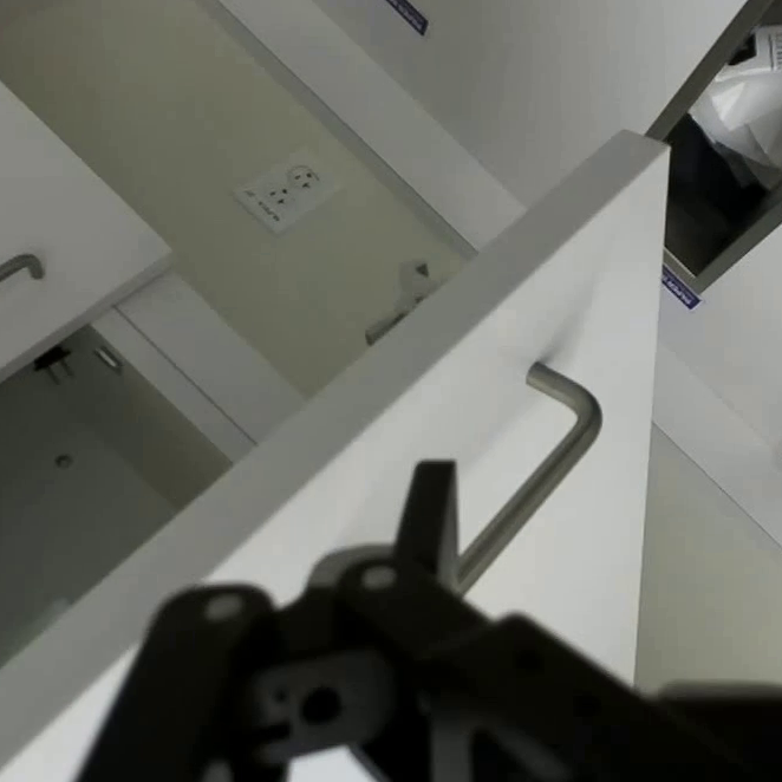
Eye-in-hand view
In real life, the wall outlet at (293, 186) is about 107 millimetres long.
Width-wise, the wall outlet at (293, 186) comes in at 71 millimetres.
